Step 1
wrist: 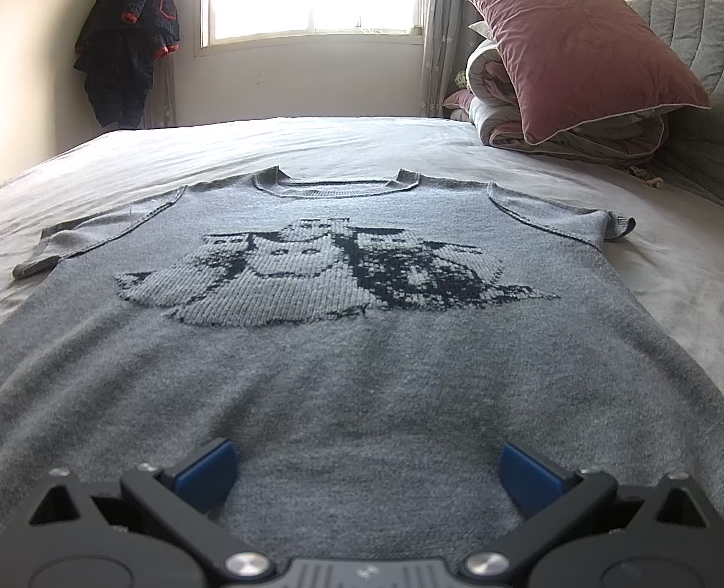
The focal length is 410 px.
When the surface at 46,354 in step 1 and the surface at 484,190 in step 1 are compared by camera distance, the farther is the surface at 484,190 in step 1.
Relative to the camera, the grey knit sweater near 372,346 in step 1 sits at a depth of eighteen centimetres.
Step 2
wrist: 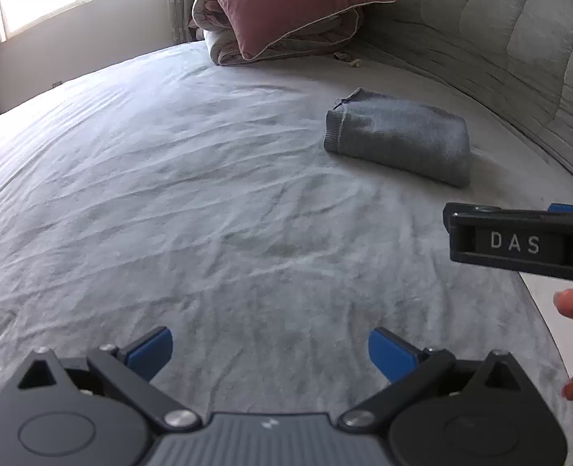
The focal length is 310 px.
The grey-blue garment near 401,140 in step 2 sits thirty-three centimetres from the camera.
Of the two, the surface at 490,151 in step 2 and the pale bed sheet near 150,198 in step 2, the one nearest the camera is the pale bed sheet near 150,198 in step 2.
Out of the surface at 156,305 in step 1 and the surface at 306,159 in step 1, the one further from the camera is the surface at 306,159 in step 1.
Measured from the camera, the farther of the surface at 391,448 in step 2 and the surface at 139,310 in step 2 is the surface at 139,310 in step 2.
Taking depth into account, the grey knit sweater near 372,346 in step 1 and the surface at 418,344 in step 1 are two centimetres apart.
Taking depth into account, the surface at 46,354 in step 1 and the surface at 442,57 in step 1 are two hundred thirty-two centimetres apart.
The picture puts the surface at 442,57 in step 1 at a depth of one hundred ninety-six centimetres.
